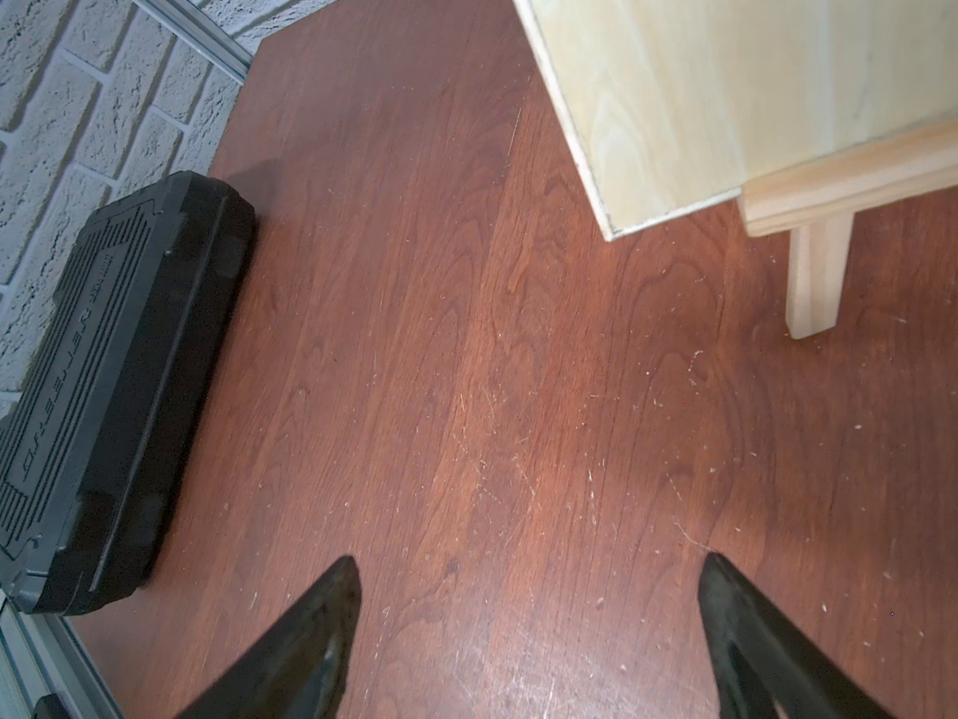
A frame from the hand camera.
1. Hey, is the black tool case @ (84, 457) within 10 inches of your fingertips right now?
No.
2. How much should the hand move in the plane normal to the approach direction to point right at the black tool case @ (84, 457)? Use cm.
left 36.2, down 13.3
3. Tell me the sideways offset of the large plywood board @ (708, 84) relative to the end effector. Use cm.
right 4.1
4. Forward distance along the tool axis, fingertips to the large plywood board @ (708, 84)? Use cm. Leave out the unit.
5.2
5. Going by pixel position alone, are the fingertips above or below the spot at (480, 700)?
Above.
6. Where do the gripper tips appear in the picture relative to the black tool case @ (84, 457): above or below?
Below.
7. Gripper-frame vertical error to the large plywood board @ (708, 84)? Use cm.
up 9.6
